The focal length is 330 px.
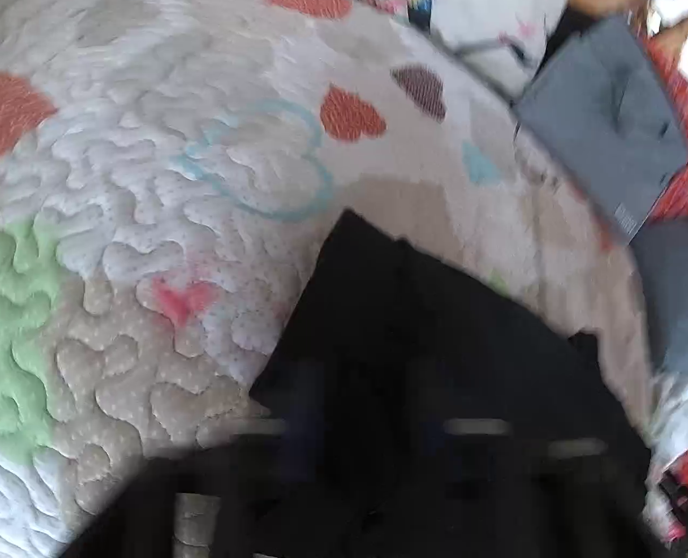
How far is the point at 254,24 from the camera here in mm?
208

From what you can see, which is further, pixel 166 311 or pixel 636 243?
pixel 636 243

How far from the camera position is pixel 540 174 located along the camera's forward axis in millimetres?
361

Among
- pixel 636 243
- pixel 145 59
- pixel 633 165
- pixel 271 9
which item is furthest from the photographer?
pixel 636 243

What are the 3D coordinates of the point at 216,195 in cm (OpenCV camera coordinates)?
(-6.5, -4.2, 15.4)

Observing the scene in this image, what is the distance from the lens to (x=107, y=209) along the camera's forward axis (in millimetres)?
121

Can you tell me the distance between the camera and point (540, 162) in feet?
1.229

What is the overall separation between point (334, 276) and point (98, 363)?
0.118 metres

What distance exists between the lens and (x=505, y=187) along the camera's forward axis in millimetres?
305

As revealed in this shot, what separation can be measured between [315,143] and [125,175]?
4.71 inches

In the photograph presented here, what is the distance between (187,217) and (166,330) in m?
0.054

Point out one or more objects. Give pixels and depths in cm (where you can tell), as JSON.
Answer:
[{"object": "heart-patterned quilt", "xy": [125, 215], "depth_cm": 12.6}, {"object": "black pants", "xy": [436, 372]}]

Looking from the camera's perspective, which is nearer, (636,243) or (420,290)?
(420,290)

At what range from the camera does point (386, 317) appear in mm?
166

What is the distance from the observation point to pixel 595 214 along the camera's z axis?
1.459 feet

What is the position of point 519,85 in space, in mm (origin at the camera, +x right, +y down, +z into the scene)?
(241, -273, 359)

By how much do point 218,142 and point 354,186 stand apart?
88 mm

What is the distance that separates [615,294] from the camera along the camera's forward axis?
1.290 ft
